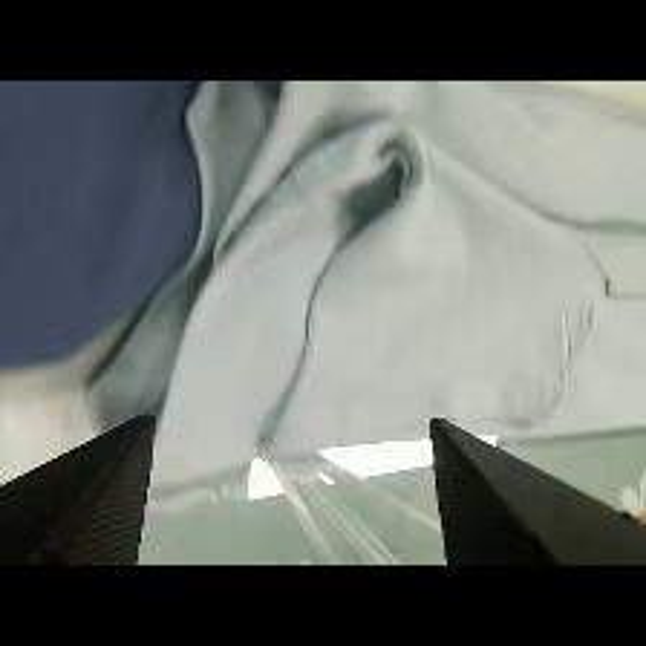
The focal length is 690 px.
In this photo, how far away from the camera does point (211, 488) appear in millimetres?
327

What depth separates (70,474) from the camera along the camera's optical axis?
0.291 ft

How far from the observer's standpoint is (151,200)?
0.256m

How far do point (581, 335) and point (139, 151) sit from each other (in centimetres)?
28.1

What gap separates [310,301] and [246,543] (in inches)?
5.10

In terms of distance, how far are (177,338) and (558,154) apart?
0.678 ft

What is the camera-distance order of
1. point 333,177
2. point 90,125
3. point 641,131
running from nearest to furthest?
point 90,125 < point 333,177 < point 641,131

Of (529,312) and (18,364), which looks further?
(529,312)

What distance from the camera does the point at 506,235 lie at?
34.8 cm

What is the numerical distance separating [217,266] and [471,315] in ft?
0.479

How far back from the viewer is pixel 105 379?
0.926ft

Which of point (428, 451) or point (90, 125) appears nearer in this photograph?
point (90, 125)

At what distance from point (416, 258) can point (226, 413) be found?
11.5 cm

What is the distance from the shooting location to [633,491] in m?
0.492

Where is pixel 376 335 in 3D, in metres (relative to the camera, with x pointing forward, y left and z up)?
(0.337, -0.037, -0.001)

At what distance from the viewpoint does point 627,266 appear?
1.315ft

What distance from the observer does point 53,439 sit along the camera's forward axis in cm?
28.3

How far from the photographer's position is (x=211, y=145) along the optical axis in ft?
0.858

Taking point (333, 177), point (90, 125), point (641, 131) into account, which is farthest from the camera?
point (641, 131)

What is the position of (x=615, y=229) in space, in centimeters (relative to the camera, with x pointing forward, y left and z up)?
(38.4, -17.5, 5.8)

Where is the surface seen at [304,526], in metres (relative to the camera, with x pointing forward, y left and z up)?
(0.362, -0.002, -0.100)

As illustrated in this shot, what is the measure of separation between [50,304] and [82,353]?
0.090 feet

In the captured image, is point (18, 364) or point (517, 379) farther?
point (517, 379)
